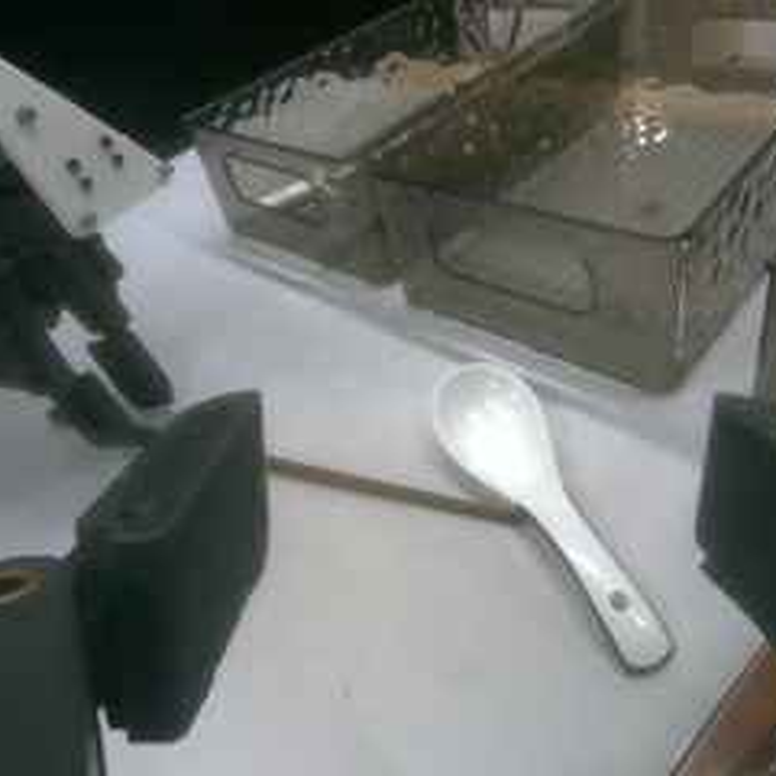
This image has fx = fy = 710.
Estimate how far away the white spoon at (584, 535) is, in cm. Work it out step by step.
Real size ≈ 12.8 cm
Edges: (450, 374), (667, 635)
Size in pixels = √((667 - 450)² + (635 - 374)²) = 339 px
Depth = focal length · real size / size in pixels = 710 · 12.8 / 339 = 26.8 cm
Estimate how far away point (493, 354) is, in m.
0.331
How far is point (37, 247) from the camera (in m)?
0.268
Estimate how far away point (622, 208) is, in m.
0.397
